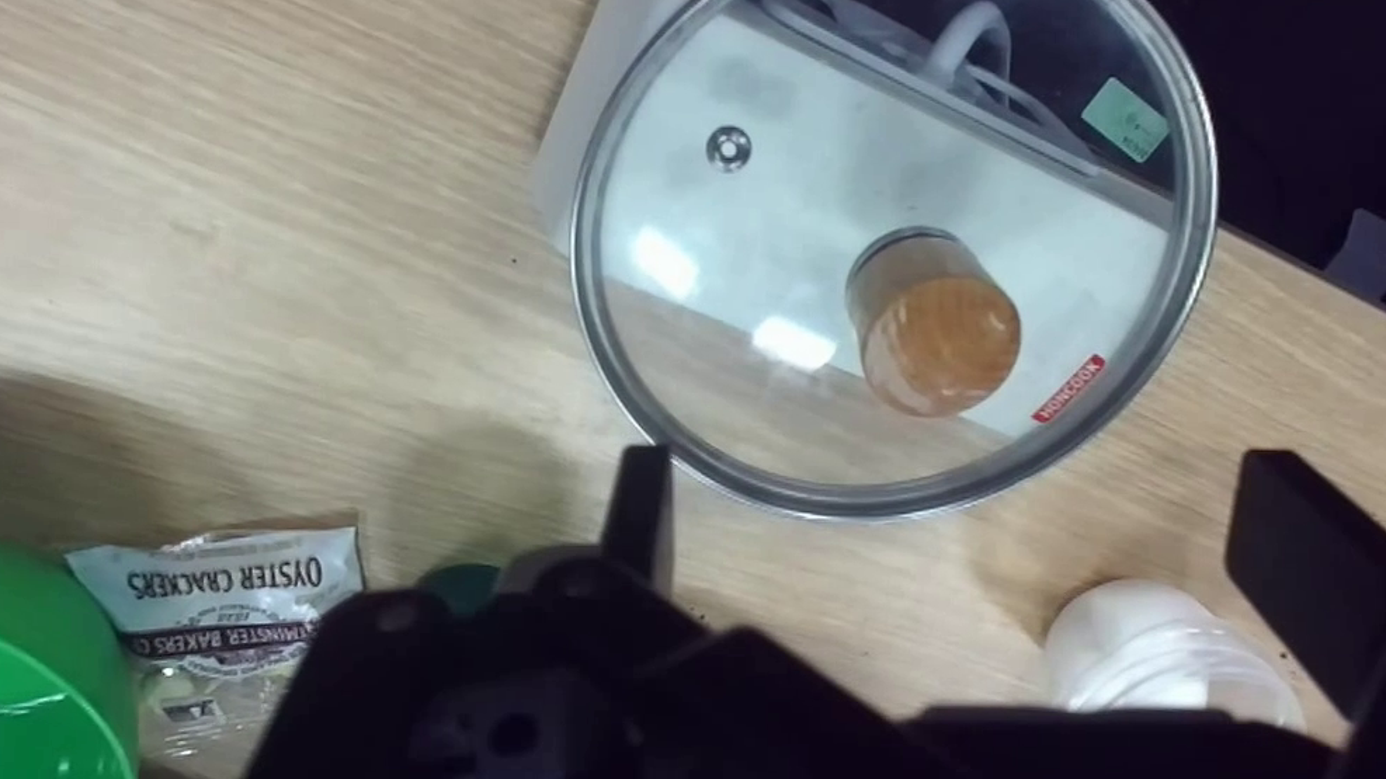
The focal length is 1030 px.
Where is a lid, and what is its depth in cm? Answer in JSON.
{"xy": [782, 229], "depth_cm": 28.2}
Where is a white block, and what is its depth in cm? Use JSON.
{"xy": [607, 73], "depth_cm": 27.4}
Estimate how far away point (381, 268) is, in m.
0.338
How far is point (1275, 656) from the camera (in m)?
0.459
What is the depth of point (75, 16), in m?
0.291
